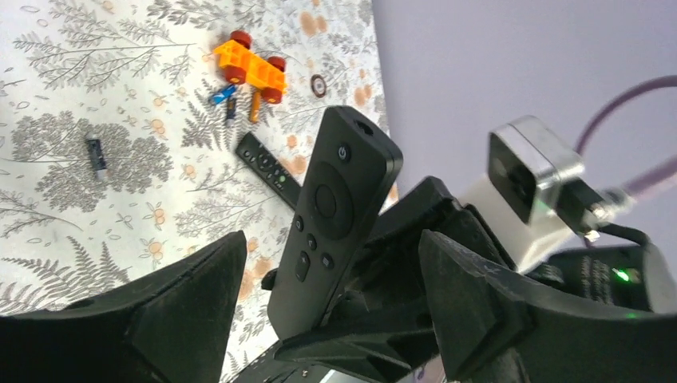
Query: Could you tell me how far apart the orange toy block located at 251,68 and the spot at 434,136 really are (millimetres)?
Result: Taking depth into account, the orange toy block located at 251,68 and the spot at 434,136 are 472 millimetres apart.
Query: Hey, which is nearer the camera, the orange toy block located at 251,68 or the spot at 611,290?
Result: Depth-wise, of the orange toy block located at 251,68 and the spot at 611,290, the nearer is the spot at 611,290.
Query: Distance of the spot at 434,136 from the lens (millimetres)?
Result: From the viewpoint of this photo, the spot at 434,136 is 783 millimetres away.
Query: How far is it from the spot at 611,290 over to the spot at 314,87 (millimetres)?
Result: Measured in 3D, the distance from the spot at 611,290 to the spot at 314,87 is 505 millimetres.
